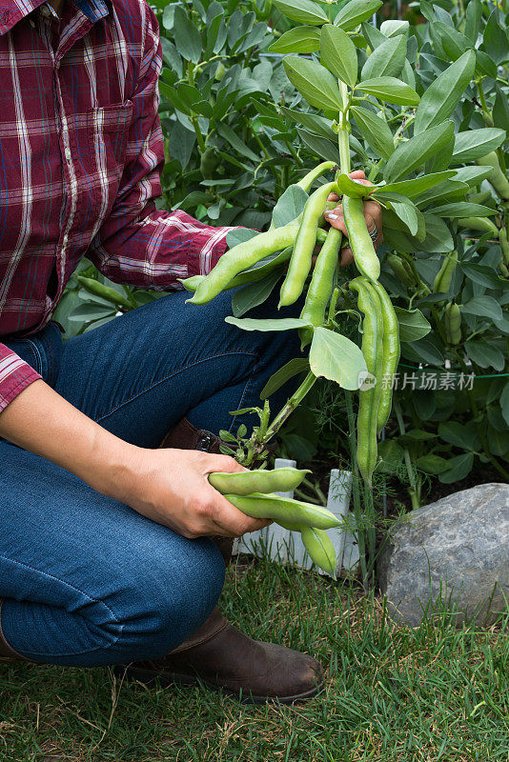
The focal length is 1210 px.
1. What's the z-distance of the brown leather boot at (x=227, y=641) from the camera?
Approximately 125.5 cm.
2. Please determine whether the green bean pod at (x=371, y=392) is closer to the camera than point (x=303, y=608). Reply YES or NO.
YES.
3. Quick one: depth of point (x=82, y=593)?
Approximately 108.3 cm.
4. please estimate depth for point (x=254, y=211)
Approximately 150.1 cm.
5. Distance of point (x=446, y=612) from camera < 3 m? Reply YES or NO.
YES.
